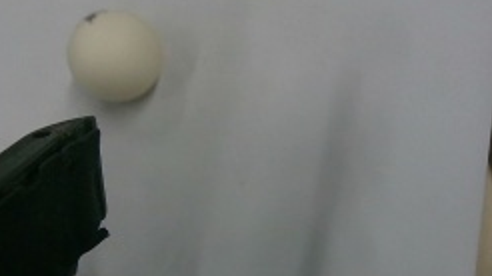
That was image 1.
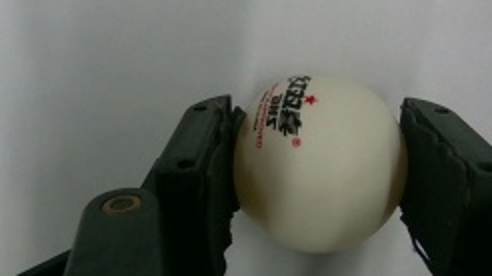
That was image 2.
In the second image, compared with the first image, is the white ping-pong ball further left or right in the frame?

Right.

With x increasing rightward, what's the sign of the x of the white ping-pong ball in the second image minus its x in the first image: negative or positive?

Positive.

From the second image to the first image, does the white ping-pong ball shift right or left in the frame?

Left.

